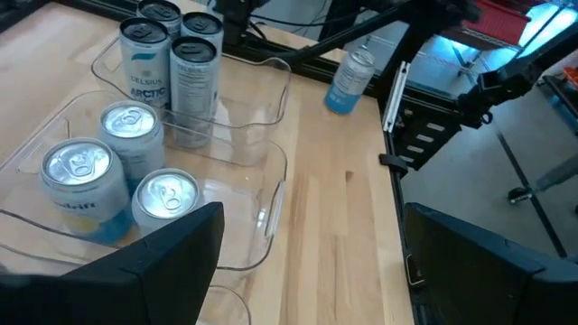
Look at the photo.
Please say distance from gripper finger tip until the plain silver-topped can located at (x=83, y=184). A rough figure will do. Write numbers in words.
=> Twenty-four centimetres
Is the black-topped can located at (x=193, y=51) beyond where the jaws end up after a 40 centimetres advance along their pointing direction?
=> Nope
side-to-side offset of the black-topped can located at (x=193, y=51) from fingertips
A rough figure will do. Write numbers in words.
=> Left thirteen centimetres
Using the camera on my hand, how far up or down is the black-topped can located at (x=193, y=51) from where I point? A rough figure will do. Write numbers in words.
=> Up seven centimetres
